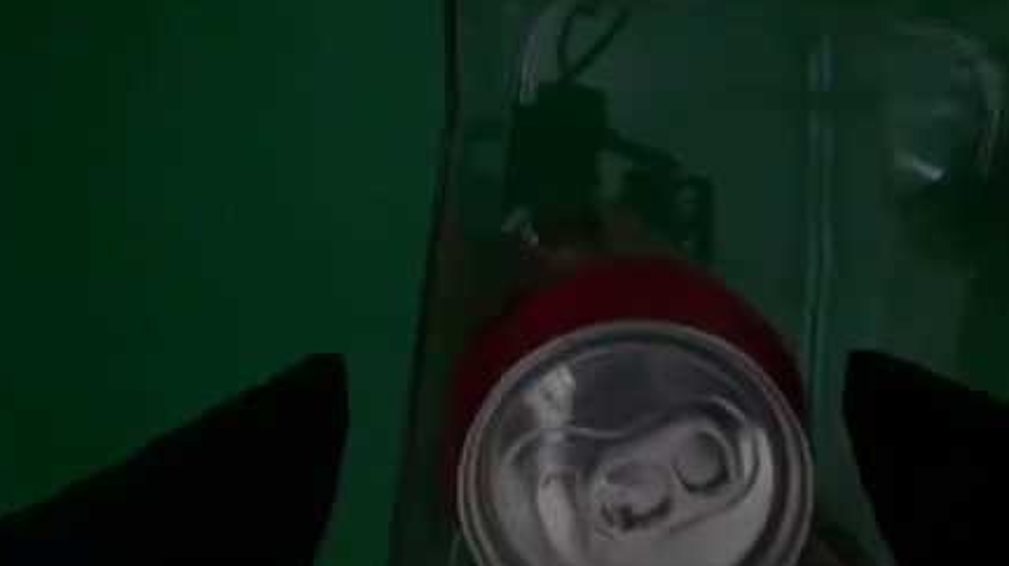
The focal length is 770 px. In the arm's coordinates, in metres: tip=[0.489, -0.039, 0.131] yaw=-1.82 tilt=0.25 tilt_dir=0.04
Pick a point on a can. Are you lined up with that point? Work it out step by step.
Can: pixel (633, 468)
Where the gripper would land: (577, 367)
Offset right in the image ~ 0.008 m
Offset up in the image ~ -0.015 m
Image right, in the arm's axes = (cos(yaw), sin(yaw)) = (cos(-1.82), sin(-1.82)) = (-0.247, -0.969)
Image up, in the arm's axes = (-sin(yaw), cos(yaw)) = (0.969, -0.247)
Move = offset right * image right + offset up * image up = 0.008 * (-0.247, -0.969) + (-0.015) * (0.969, -0.247) = (-0.017, -0.004) m
Target = tip + move = (0.489, -0.039) + (-0.017, -0.004) = (0.472, -0.043) m
Distance to move = sqrt((-0.017)**2 + (-0.004)**2) = 0.017 m
Lined up (within 0.02 m)? 0.017 < 0.02, so yes
